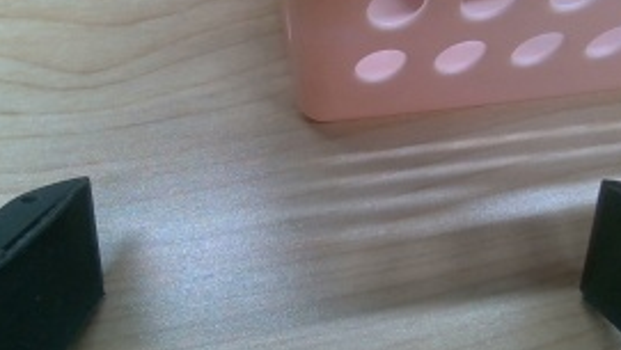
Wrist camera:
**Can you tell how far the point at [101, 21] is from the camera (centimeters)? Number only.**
16.5

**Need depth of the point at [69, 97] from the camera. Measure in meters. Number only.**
0.152

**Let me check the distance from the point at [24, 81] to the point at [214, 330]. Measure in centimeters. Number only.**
10.0

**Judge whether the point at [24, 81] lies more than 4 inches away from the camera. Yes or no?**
yes

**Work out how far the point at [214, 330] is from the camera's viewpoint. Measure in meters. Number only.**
0.127

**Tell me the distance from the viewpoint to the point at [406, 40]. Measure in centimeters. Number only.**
12.3

